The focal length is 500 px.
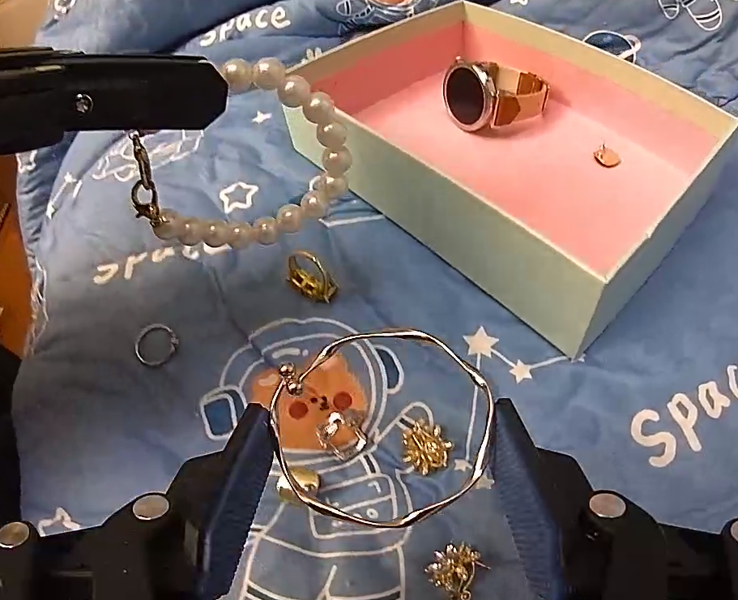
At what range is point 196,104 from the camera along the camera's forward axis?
0.388 ft

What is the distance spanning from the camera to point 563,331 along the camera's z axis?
17.3 centimetres

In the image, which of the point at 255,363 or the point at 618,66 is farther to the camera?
the point at 618,66

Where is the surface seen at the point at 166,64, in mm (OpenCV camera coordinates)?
(-52, -60, 110)

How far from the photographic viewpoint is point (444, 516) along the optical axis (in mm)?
152

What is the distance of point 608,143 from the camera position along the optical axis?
0.252 m

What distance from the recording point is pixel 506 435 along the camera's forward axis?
0.105 m

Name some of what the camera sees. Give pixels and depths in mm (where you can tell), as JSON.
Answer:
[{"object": "small stud", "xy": [606, 156], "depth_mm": 243}, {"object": "gold ring", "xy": [312, 276]}, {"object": "thin wavy gold bangle", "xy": [407, 521]}, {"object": "rose-gold watch", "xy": [484, 98], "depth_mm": 245}, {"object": "silver ring", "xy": [156, 345]}]

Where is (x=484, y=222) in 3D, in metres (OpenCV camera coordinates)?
(0.041, -0.027, 0.173)

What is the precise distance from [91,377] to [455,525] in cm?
16.3

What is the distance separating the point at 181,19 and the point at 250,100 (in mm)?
113

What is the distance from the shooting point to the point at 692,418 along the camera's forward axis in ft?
0.507

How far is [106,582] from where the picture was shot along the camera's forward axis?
5.9 centimetres

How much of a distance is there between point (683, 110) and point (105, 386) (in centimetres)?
31.1

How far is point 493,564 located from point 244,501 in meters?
0.090

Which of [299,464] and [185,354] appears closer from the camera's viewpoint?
[299,464]

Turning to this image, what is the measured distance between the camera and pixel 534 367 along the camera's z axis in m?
0.180

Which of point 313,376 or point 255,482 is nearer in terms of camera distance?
point 255,482
